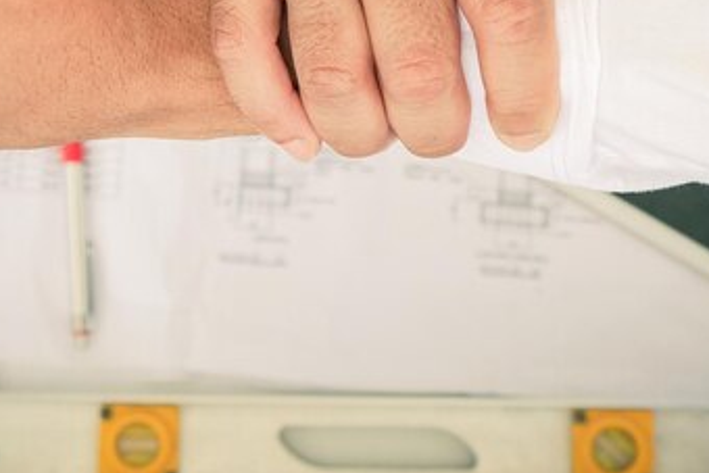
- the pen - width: 1 cm
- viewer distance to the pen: 76 cm
